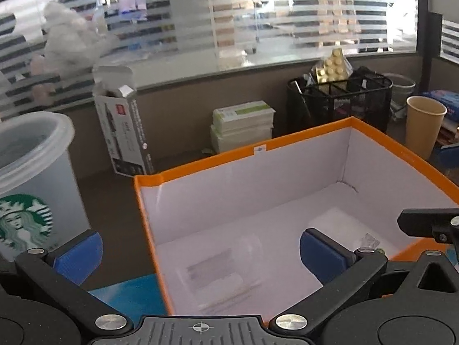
the upright carton at pixel (122, 124) longest dimension = 180 millimeters
sensor-to-green label at pixel (345, 231) distance = 315 millimeters
depth order the upright carton at pixel (122, 124) vs the orange-rimmed white box at pixel (287, 140) - farther = the upright carton
